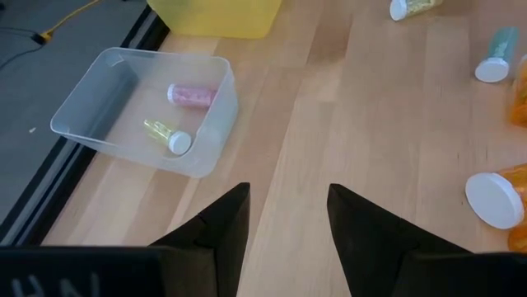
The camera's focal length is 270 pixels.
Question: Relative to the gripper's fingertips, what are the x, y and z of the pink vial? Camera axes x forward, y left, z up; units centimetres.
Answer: (22.7, 9.8, 8.7)

